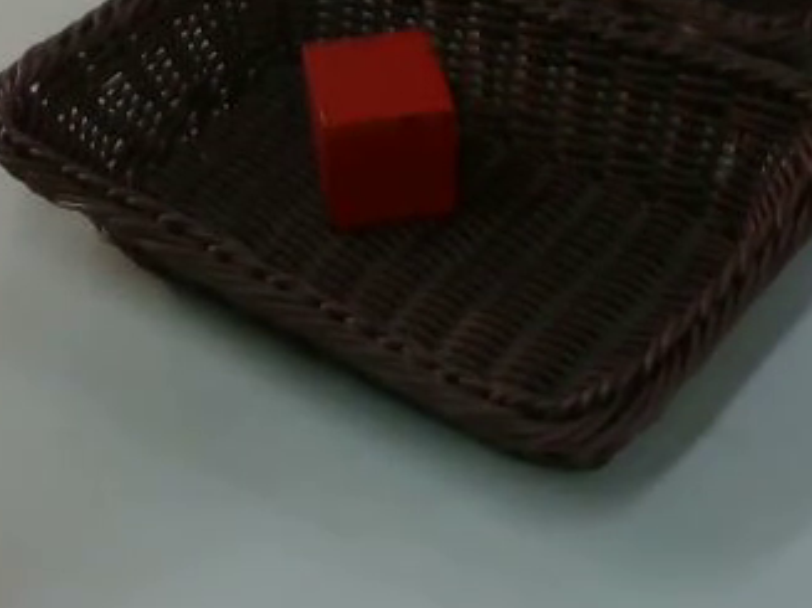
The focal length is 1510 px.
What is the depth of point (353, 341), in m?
0.479
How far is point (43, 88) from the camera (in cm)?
58.0
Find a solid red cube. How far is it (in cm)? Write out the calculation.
Pixel: (386, 130)
Edge pixels: (371, 39), (399, 220)
Size in pixels = √((399 - 371)² + (220 - 39)²) = 183 px
Real size ≈ 6.8 cm
Distance = focal length · real size / size in pixels = 1510 · 6.8 / 183 = 56.1 cm
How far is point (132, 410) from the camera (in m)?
0.542
